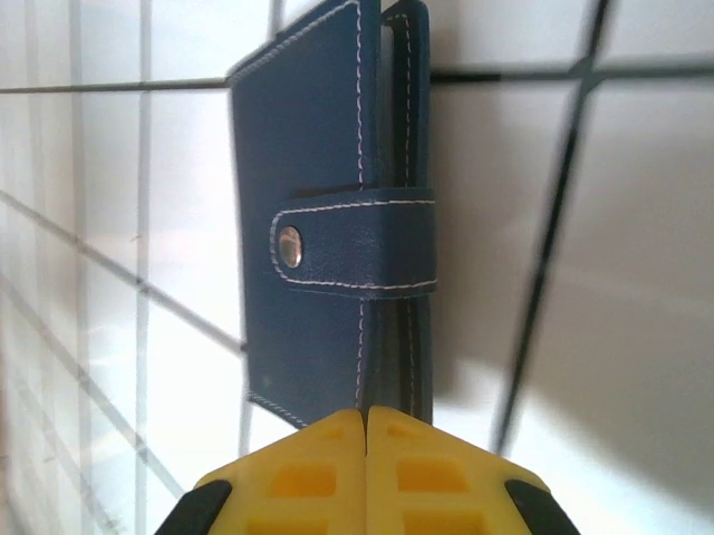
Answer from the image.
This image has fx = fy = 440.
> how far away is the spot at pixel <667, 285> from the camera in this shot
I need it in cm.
7.9 centimetres
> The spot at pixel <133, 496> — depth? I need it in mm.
277 millimetres
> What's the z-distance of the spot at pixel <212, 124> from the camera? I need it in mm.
173 millimetres
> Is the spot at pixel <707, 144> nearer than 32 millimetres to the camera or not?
no
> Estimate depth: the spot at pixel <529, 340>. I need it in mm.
97 millimetres
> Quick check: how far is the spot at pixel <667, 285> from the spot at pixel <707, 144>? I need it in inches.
1.0 inches
